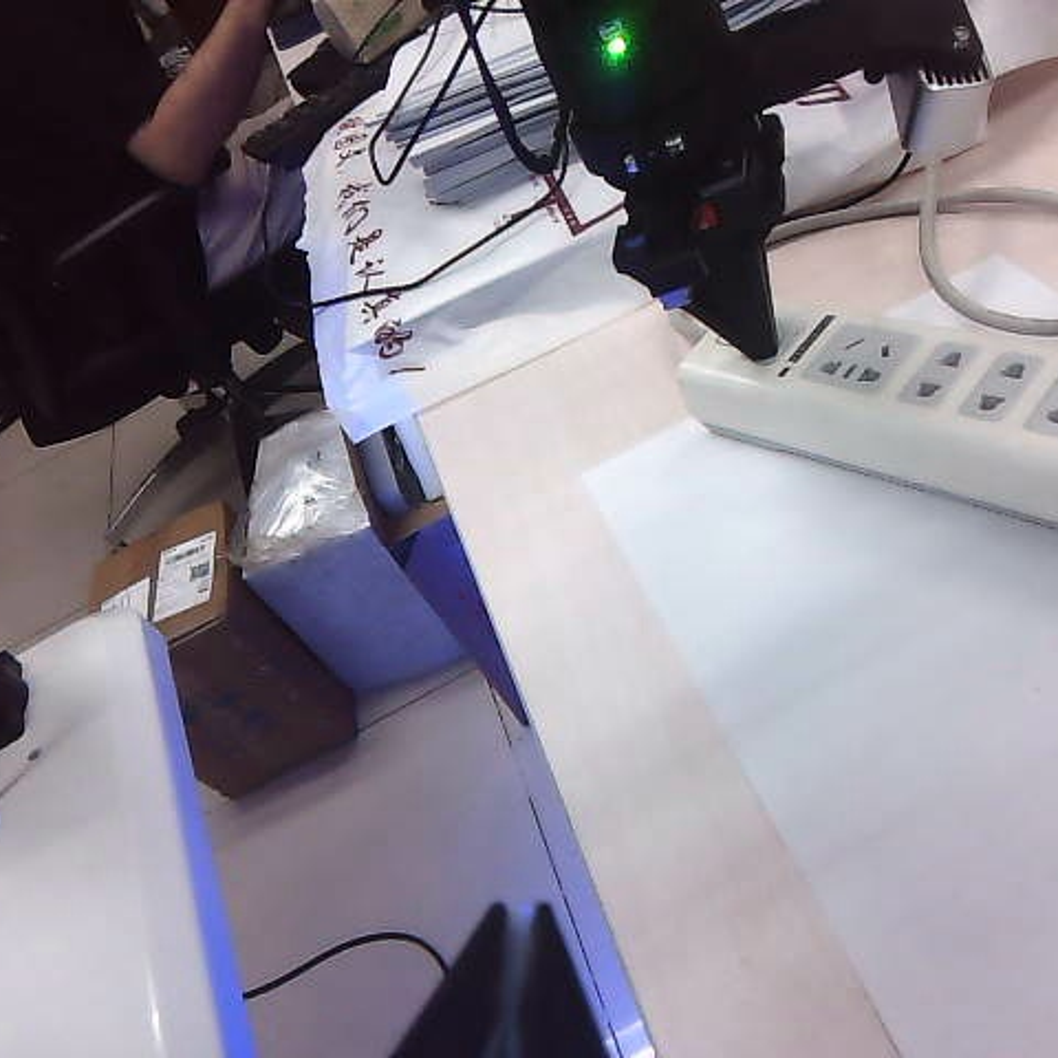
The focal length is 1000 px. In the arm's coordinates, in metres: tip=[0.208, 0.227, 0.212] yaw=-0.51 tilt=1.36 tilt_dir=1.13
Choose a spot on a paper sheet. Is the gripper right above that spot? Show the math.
Paper sheet: pixel (944, 684)
Where the gripper would land: below the image
Error right in the image ≈ 0.053 m
Error up in the image ≈ 0.153 m
Image right, in the arm's axes = (cos(yaw), sin(yaw)) = (cos(-0.51), sin(-0.51)) = (0.873, -0.488)
Image up, in the arm's axes = (-sin(yaw), cos(yaw)) = (0.488, 0.873)
Move = error right * image right + error up * image up = 0.053 * (0.873, -0.488) + 0.153 * (0.488, 0.873) = (0.121, 0.108) m
Goal = tip + move = (0.208, 0.227) + (0.121, 0.108) = (0.329, 0.335) m
Distance to move = sqrt(0.121^2 + 0.108^2) = 0.162 m
Lined up (within 0.02 m)? 0.162 >= 0.02, so no
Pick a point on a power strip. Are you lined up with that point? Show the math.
Power strip: pixel (1028, 428)
Where the gripper would land: below the image
Error right in the image ≈ 0.099 m
Error up in the image ≈ 0.219 m
Image right, in the arm's axes = (cos(yaw), sin(yaw)) = (cos(-0.51), sin(-0.51)) = (0.873, -0.488)
Image up, in the arm's axes = (-sin(yaw), cos(yaw)) = (0.488, 0.873)
Move = error right * image right + error up * image up = 0.099 * (0.873, -0.488) + 0.219 * (0.488, 0.873) = (0.193, 0.143) m
Goal = tip + move = (0.208, 0.227) + (0.193, 0.143) = (0.401, 0.370) m
Distance to move = sqrt(0.193^2 + 0.143^2) = 0.240 m
Lined up (within 0.02 m)? 0.240 >= 0.02, so no
